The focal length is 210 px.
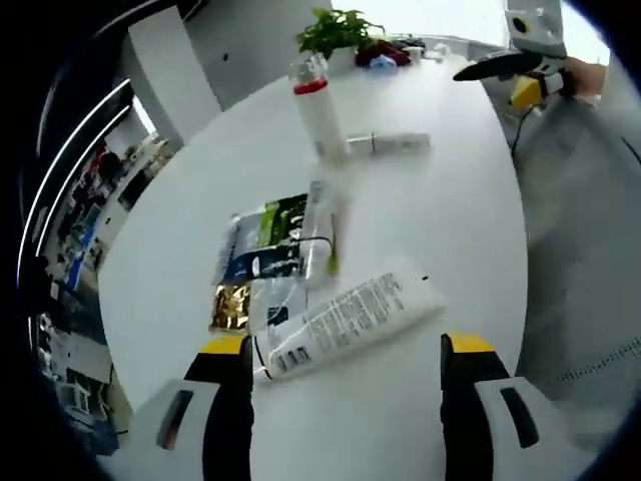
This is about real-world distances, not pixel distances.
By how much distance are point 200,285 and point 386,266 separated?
236 millimetres

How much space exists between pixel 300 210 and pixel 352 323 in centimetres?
15.6

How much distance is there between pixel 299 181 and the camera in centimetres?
29.4

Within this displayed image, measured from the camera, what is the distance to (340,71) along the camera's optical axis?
71.3cm

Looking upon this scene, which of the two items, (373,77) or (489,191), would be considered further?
(373,77)

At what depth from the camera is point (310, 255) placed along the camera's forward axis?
7.52 inches

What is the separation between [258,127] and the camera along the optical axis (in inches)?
19.03

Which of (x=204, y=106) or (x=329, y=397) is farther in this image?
(x=204, y=106)

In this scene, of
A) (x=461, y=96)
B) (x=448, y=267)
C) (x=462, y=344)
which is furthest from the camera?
(x=461, y=96)

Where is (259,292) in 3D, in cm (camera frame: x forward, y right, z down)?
(20.8, -8.5, 4.7)

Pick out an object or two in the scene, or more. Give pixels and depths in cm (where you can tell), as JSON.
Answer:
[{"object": "slim clear bottle", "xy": [318, 235]}, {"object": "gold packet", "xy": [230, 306], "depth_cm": 20.6}, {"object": "round white table", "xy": [441, 220], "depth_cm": 20.9}, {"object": "red collar", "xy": [311, 87], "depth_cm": 20.1}, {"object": "large white printed tube", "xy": [346, 321], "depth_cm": 15.3}, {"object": "small white tube", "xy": [386, 146], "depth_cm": 27.8}]

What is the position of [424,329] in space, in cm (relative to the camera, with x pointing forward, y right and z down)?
(15.8, 6.9, 6.8)

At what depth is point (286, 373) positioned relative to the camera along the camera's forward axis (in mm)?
146

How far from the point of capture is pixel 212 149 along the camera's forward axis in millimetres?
503

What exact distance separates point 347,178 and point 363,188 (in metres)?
0.032

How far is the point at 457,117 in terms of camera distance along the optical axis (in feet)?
1.060

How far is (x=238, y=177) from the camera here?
0.351 m

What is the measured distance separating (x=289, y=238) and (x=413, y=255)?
13.4cm
